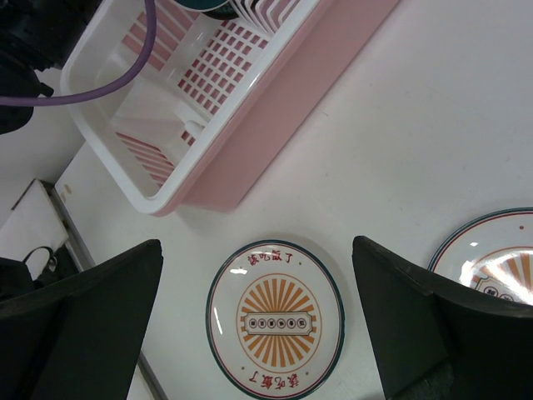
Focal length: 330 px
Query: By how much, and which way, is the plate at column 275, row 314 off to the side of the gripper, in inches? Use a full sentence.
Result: Compared with the fingertips, the plate at column 275, row 314 sits off to the side by 0.5 inches to the right.
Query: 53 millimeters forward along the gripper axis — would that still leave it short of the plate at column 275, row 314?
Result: Yes
